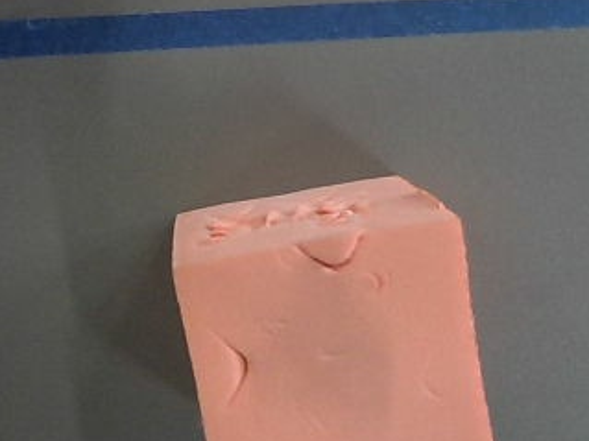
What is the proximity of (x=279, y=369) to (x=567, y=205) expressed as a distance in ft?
0.355

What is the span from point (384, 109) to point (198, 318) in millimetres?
87

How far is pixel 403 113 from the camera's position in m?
0.232

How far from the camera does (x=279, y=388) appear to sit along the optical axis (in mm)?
179

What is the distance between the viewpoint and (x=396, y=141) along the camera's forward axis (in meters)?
0.233

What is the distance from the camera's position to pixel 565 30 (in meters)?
0.233

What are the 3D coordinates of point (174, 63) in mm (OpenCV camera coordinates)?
(-32, -41, 223)

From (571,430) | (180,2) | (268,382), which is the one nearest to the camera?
(268,382)

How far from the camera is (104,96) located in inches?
8.75

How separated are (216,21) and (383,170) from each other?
0.199ft

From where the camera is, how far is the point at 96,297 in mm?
232

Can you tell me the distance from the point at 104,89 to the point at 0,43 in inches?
1.13

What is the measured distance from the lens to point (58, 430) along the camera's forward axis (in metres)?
0.237

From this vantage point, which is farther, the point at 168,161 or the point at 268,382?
the point at 168,161

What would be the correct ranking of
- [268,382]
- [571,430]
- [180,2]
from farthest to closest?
[571,430]
[180,2]
[268,382]

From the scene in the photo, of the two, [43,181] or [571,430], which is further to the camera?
[571,430]

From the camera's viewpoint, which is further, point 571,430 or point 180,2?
point 571,430

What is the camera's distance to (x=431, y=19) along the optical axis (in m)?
0.228

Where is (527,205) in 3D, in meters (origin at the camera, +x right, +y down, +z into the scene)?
(0.065, -0.004, 0.241)

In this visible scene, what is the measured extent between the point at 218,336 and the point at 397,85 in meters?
0.092

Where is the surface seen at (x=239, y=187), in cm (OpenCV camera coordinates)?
(-1.5, -0.9, 23.1)

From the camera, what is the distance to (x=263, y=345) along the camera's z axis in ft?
0.582

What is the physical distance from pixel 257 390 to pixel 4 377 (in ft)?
0.291
